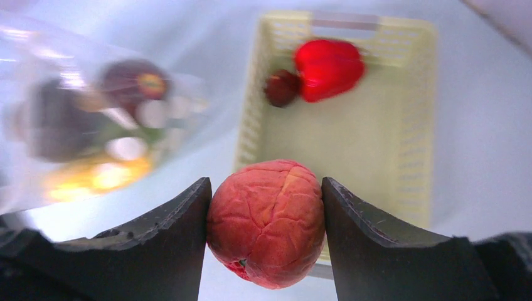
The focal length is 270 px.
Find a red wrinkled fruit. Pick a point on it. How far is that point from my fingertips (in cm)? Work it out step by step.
Where the fingertips would meet: pixel (267, 182), depth: about 14.9 cm
Red wrinkled fruit: pixel (266, 216), depth: about 11.9 cm
Forward = object depth - fingertip depth = 11.9 - 14.9 = -3.0 cm
Right of the fingertips: about 0.0 cm
Down from the fingertips: about 1.1 cm
Distance = sqrt(forward^2 + right^2 + down^2) = sqrt((-3.0)^2 + 0.0^2 + 1.1^2) = 3.2 cm
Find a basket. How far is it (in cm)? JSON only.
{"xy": [359, 136], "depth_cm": 37.3}
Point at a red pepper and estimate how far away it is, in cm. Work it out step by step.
Pixel: (329, 64)
Opposite edges: (299, 74), (362, 61)
Size in the image = sqrt((362 - 299)^2 + (74 - 61)^2) = 64 px
Real size: about 8.4 cm
Distance = focal length * real size / size in the image = 270 * 8.4 / 64 = 35.4 cm
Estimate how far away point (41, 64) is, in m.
0.237
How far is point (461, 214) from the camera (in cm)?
34.6
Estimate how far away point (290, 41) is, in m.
0.373
